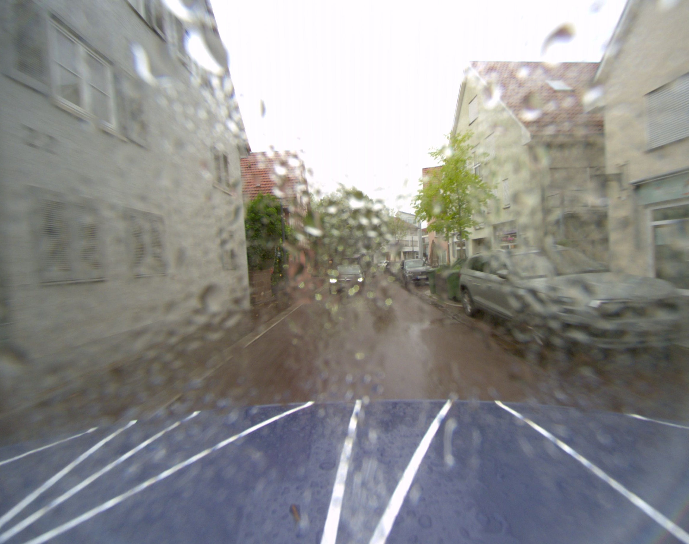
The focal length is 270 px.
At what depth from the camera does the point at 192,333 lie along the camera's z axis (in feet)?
22.2

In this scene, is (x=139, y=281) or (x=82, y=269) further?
(x=139, y=281)

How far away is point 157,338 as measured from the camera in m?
5.64

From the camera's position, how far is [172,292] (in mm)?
6165

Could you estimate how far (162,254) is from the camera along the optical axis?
19.4 feet

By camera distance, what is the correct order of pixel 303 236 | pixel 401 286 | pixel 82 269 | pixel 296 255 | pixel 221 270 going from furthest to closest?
pixel 303 236, pixel 296 255, pixel 401 286, pixel 221 270, pixel 82 269

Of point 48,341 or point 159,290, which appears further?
point 159,290

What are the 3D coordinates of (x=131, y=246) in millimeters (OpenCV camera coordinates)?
(-3848, -469, 5157)

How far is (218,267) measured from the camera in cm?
820

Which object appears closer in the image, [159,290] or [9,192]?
[9,192]

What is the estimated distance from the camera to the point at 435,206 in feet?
34.1

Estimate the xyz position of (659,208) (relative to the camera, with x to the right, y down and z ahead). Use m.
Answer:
(7.81, -1.56, 6.18)

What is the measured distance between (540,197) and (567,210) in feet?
5.21

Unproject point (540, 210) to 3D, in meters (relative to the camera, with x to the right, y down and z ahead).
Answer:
(8.73, -2.71, 11.42)

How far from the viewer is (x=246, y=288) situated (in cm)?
1004

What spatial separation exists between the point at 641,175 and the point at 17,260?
479 inches

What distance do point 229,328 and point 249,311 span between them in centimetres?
160

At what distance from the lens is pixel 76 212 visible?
4196mm

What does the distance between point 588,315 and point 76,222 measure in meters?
7.27

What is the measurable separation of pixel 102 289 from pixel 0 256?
51.8 inches

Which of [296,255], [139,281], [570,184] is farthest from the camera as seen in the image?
[296,255]

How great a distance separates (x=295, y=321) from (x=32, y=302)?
201 inches

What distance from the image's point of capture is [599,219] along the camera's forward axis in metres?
10.6
